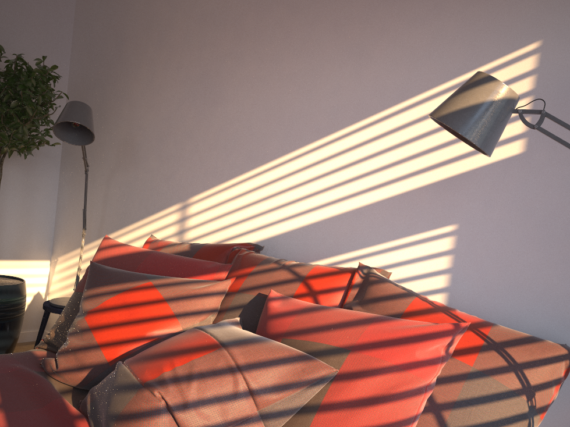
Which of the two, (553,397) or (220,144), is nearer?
(553,397)

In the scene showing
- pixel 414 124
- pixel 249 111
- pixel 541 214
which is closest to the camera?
pixel 541 214

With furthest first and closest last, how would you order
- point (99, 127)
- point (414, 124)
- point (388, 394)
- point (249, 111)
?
point (99, 127) > point (249, 111) > point (414, 124) > point (388, 394)

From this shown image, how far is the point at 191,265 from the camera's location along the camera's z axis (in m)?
2.18

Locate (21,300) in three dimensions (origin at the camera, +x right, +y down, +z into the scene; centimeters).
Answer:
(-166, 55, 322)

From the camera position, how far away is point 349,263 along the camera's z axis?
85.8 inches

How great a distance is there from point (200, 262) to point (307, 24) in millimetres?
1199

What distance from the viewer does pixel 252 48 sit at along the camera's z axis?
104 inches

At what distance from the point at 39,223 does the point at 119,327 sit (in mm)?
2355

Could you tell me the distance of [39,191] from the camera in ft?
12.4

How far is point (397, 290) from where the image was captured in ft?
5.78

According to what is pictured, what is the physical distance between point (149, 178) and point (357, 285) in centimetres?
174

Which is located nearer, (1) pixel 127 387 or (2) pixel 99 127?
(1) pixel 127 387

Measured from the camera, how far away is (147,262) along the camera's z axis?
7.31 feet

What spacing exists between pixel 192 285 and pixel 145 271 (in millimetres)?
299

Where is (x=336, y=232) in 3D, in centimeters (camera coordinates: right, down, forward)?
(22, 9, 223)

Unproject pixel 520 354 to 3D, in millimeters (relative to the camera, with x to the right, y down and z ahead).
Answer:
(693, 415, 1496)

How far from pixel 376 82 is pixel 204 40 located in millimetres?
1177

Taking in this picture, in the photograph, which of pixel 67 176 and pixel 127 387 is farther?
pixel 67 176

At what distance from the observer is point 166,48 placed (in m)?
3.13

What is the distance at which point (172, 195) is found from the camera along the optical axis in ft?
9.81

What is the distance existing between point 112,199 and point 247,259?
158 centimetres

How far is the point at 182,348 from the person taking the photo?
142 cm
